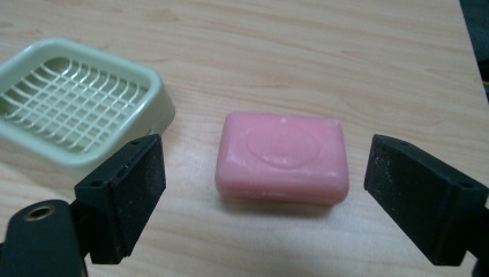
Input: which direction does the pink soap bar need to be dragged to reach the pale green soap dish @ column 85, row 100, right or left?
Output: left
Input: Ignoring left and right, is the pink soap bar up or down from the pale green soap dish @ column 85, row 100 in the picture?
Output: down
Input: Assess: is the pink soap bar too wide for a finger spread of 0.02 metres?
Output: Yep.
